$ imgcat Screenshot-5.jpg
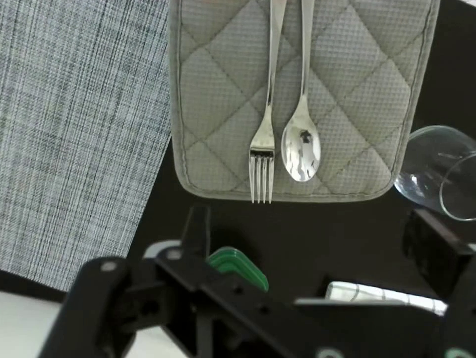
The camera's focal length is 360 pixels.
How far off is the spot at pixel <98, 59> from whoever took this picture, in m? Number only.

0.377

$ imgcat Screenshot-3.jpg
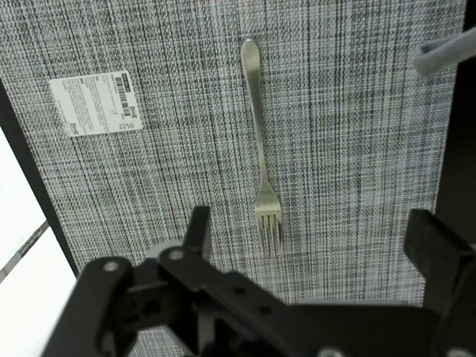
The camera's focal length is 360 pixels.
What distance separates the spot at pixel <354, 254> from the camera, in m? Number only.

0.332

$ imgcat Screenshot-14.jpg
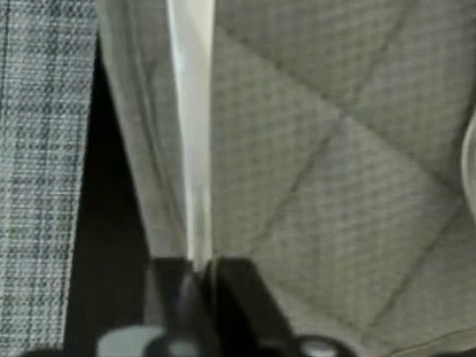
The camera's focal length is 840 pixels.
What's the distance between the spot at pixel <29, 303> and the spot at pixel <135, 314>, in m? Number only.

0.048

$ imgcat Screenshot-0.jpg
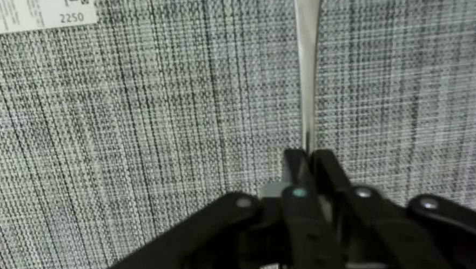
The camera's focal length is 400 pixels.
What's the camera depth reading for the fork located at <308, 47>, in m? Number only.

0.148

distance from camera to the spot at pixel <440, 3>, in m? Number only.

0.202

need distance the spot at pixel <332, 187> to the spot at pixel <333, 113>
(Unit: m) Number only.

0.091

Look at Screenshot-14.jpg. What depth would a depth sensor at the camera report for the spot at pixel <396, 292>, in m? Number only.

0.277

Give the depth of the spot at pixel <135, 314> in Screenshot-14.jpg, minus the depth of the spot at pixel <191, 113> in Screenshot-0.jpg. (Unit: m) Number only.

0.150

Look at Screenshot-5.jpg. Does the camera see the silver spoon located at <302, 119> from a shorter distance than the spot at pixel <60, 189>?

Yes.

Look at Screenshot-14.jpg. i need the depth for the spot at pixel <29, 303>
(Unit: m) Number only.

0.347

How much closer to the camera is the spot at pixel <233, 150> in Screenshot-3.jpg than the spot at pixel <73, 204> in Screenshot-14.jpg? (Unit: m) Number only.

0.061

